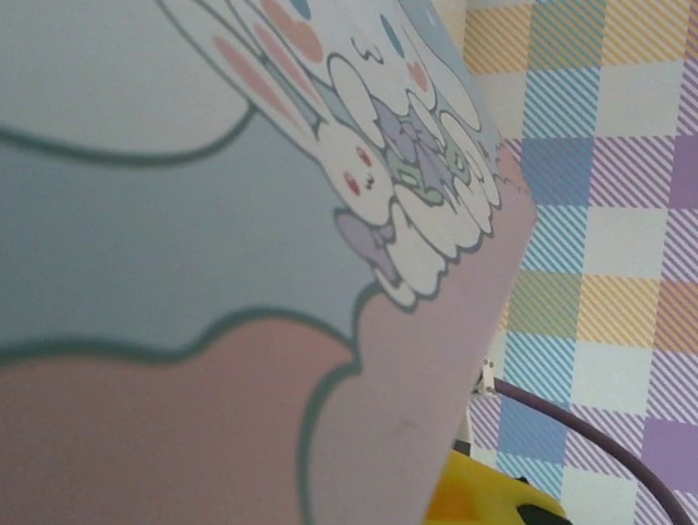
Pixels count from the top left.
How far is the spot at (x=564, y=259) from me, looking through this camera (cm)? Use a full sentence.
Answer:
Measured from the camera, the spot at (x=564, y=259) is 66.1 centimeters away.
What's the range from the camera to the spot at (x=564, y=106) (cm)? Use a full sentence.
Answer:
From where the picture was taken, the spot at (x=564, y=106) is about 65.0 centimeters away.
Estimate the depth separation of the spot at (x=484, y=409) relative to the spot at (x=697, y=263). In cm, please. Use a full sentence.
Answer:
From the camera, the spot at (x=484, y=409) is more distant than the spot at (x=697, y=263) by 10.6 centimeters.
Checking: how far is the spot at (x=670, y=462) from my camera right now (cm)? Use a full sentence.
Answer:
In camera coordinates, the spot at (x=670, y=462) has a depth of 62.9 centimeters.
